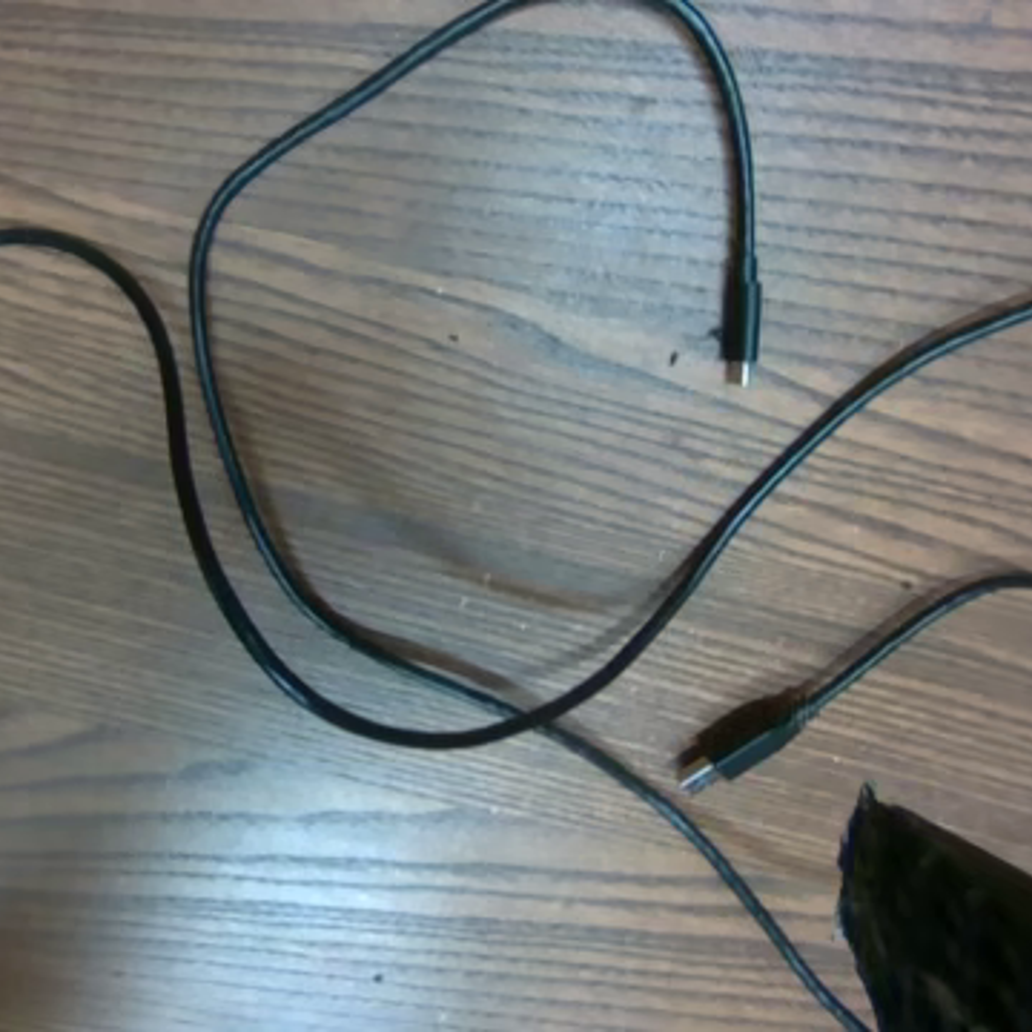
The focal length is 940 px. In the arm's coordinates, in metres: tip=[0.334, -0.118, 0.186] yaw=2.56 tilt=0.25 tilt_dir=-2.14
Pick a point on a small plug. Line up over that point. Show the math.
Small plug: pixel (761, 726)
Going straight down, the gripper lands at: (398, 501)
Gap right in the picture ~ 0.115 m
Gap up in the picture ~ -0.071 m
Picture right, in the arm's axes = (cos(yaw), sin(yaw)) = (cos(2.56), sin(2.56)) = (-0.836, 0.549)
Picture up, in the arm's axes = (-sin(yaw), cos(yaw)) = (-0.549, -0.836)
Move = gap right * picture right + gap up * picture up = 0.115 * (-0.836, 0.549) + (-0.071) * (-0.549, -0.836) = (-0.057, 0.122) m
New position = tip + move = (0.334, -0.118) + (-0.057, 0.122) = (0.277, 0.004) m
Length of the move = sqrt((-0.057)**2 + 0.122**2) = 0.135 m
Lined up to begin with (within 0.02 m)? 0.135 >= 0.02, so no
